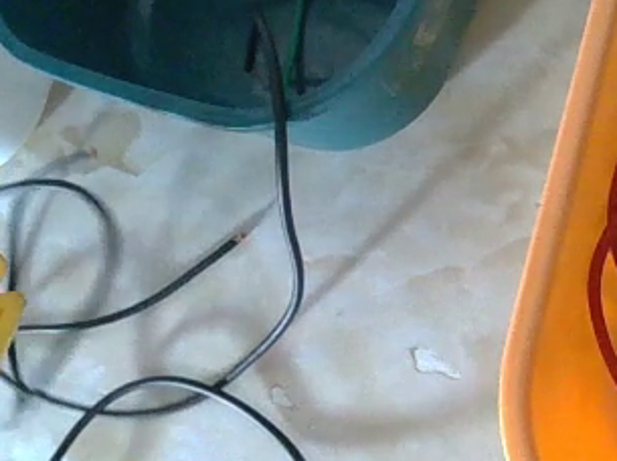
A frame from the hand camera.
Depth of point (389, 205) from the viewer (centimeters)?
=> 26.2
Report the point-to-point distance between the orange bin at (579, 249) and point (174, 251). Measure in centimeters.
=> 15.9
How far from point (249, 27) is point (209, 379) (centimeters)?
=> 12.8
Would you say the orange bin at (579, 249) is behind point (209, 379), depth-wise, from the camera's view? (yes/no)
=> no
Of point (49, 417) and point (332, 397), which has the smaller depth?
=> point (332, 397)
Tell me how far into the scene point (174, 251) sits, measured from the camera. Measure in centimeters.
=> 29.7
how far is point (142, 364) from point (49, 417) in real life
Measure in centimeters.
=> 4.5
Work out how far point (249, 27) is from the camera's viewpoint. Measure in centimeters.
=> 29.8
